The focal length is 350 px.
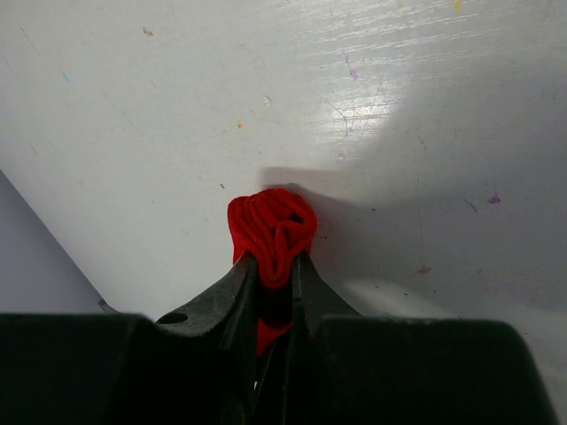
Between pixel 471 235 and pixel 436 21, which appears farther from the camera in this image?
pixel 471 235

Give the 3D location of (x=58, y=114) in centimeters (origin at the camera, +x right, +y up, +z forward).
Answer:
(-17.1, 7.1, 25.5)

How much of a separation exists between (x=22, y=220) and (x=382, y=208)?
0.628m

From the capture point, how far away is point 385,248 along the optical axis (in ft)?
0.448

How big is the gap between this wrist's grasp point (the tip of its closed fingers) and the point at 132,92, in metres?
0.114

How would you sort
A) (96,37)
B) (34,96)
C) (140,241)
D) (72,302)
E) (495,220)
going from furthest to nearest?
(72,302), (140,241), (34,96), (96,37), (495,220)

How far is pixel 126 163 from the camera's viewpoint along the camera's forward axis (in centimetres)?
23.3

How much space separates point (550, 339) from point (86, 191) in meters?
0.351

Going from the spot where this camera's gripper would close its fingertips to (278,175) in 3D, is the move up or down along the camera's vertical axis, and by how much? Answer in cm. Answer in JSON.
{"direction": "up", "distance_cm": 3.3}

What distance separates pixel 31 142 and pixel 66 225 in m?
0.163

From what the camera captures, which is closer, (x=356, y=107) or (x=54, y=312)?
(x=356, y=107)

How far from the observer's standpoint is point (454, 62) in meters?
0.086

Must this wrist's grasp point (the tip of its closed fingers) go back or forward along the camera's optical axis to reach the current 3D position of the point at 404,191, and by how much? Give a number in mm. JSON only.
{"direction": "back", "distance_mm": 33}

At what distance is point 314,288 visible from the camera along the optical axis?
97 millimetres

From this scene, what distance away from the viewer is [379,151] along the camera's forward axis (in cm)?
11.3

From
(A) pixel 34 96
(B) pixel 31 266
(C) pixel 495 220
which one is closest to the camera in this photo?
(C) pixel 495 220

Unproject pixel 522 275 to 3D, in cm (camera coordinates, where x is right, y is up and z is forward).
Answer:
(7.3, -2.0, 10.8)

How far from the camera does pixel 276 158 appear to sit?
14.3 cm

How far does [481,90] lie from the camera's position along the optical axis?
86mm

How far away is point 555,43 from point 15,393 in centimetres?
10.4

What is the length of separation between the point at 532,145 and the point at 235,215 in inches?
4.10

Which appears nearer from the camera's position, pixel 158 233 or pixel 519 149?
pixel 519 149

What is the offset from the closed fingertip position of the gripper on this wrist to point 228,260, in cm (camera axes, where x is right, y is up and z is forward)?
(-3.5, -1.4, 7.7)

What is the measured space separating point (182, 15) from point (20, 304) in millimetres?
632

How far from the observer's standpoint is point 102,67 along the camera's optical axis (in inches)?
7.19

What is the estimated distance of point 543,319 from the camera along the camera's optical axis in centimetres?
11.3

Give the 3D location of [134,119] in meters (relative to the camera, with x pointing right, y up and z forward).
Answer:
(-0.087, 0.051, 0.193)
